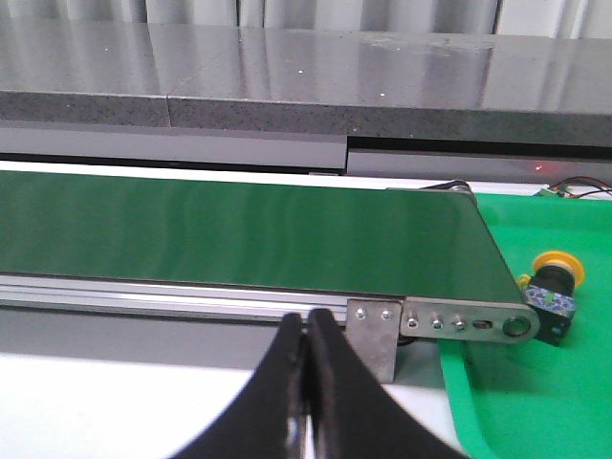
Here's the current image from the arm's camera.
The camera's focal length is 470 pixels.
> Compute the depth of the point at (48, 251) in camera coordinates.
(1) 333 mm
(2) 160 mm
(1)
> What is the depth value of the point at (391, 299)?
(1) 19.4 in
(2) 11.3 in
(2)
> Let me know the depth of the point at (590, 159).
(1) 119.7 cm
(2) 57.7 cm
(2)
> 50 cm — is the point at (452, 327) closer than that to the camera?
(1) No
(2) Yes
(2)
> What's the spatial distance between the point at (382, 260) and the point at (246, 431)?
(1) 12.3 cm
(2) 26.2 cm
(2)
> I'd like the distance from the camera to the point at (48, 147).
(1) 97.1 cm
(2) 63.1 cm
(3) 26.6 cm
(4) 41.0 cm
(2)
